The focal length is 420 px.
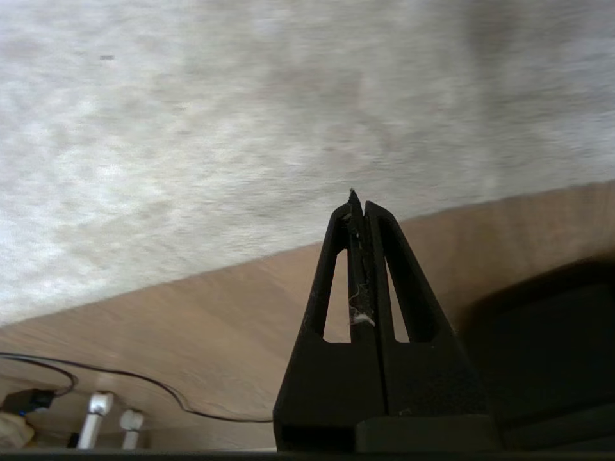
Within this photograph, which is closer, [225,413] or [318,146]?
[318,146]

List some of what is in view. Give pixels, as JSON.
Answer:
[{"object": "thin black cable", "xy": [127, 373]}]

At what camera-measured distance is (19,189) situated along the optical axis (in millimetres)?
380

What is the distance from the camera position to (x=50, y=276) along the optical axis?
514mm

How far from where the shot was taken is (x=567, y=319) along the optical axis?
397 millimetres

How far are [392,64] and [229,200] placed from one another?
0.19 metres

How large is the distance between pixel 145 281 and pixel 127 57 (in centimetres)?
31.0

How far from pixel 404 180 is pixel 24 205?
0.35m

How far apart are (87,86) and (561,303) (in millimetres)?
461

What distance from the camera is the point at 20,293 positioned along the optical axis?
554mm

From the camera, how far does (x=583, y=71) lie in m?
0.26

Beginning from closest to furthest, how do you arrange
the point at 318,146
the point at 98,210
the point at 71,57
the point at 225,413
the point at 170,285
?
the point at 71,57
the point at 318,146
the point at 98,210
the point at 170,285
the point at 225,413

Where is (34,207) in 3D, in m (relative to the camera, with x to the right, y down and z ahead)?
(-0.257, -0.021, 0.403)

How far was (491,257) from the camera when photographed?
46.3 cm

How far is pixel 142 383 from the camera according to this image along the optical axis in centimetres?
88.1

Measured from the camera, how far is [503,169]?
1.097 ft

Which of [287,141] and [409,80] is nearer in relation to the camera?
[409,80]

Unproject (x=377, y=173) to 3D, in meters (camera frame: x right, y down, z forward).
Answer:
(0.058, -0.047, 0.347)
